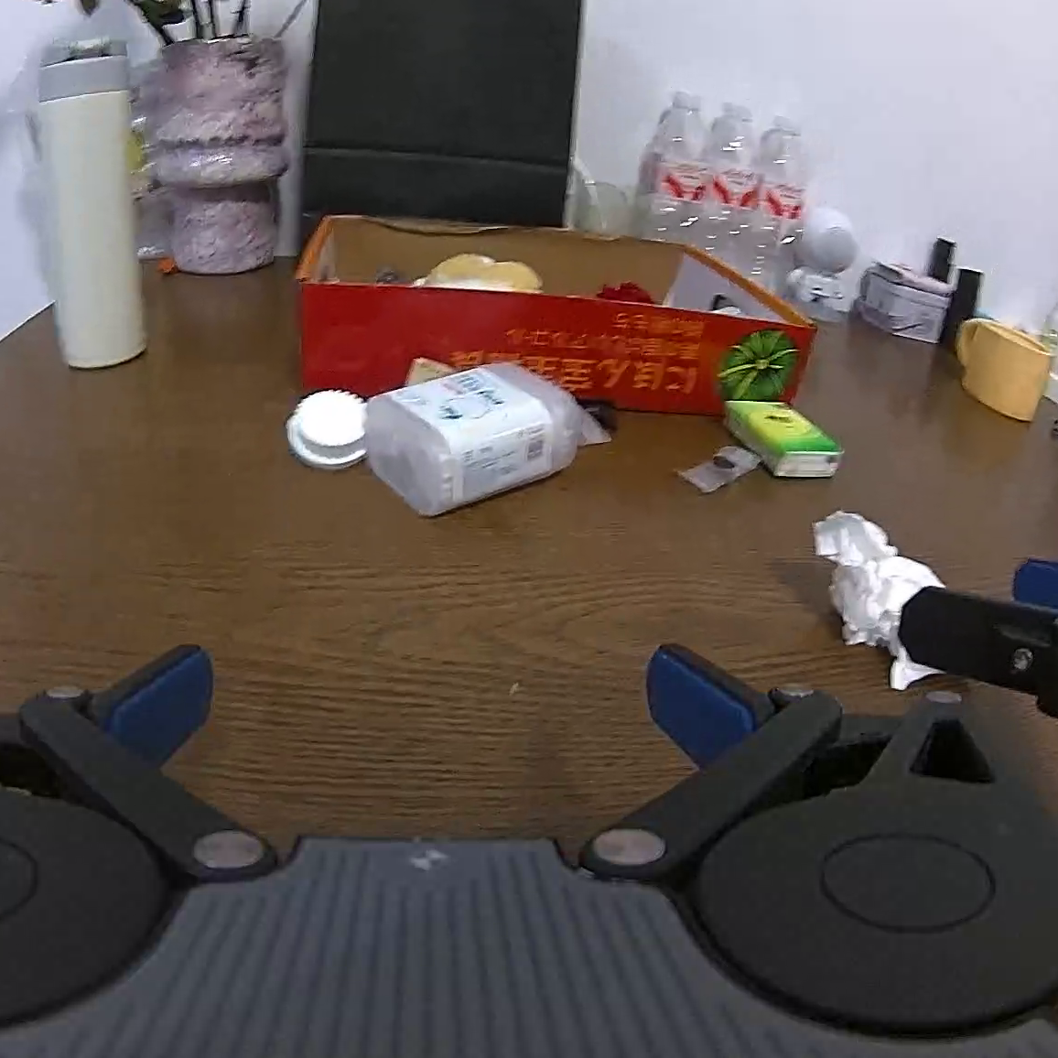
Can the hand, opened 2 in, get around the white round cap at pixel (325, 427)? Yes or no?
Answer: yes
which one is more distant the red cardboard box or the white round cap at pixel (325, 427)
Answer: the red cardboard box
Estimate, in the real 3D scene, the distance from the yellow mug at pixel (1007, 365) to the white round cap at pixel (325, 427). Use inches.
Answer: 25.5 in
